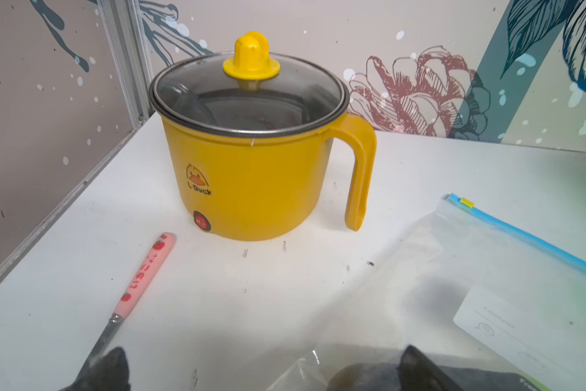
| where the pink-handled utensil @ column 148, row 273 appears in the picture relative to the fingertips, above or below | above |
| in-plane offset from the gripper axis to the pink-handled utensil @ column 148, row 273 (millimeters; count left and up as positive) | (98, -69) |
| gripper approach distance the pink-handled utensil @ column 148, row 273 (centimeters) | 12 |
